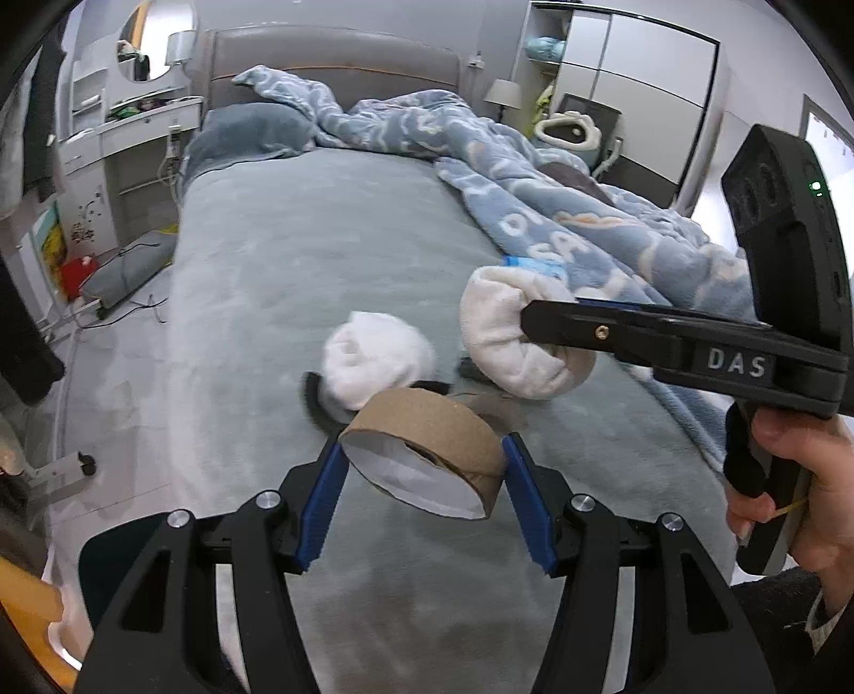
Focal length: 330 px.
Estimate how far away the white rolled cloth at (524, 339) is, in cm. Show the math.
Actual size ≈ 6.5 cm
Endpoints: (493, 266), (550, 398)
Size in the image = √((550 - 493)² + (398 - 266)²) = 144 px
Depth = focal length × actual size / size in the image = 330 × 6.5 / 144 = 14.9 cm
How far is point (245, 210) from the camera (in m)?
0.41
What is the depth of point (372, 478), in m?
0.11
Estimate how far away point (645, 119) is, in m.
1.24
